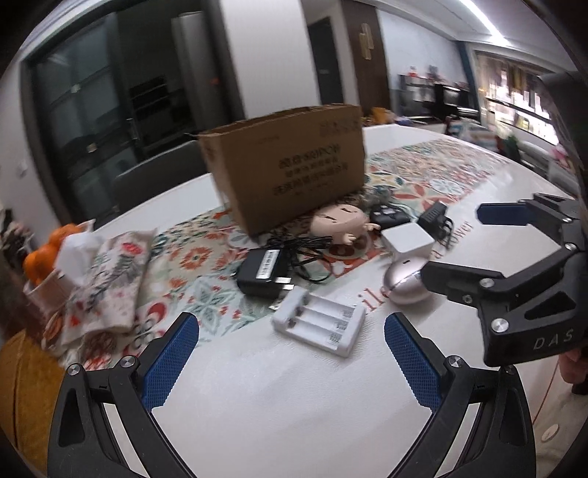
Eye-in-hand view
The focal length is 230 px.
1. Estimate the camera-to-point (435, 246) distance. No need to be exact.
about 244 mm
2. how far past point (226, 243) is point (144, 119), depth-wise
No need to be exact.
about 1945 mm
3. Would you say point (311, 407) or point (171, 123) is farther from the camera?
point (171, 123)
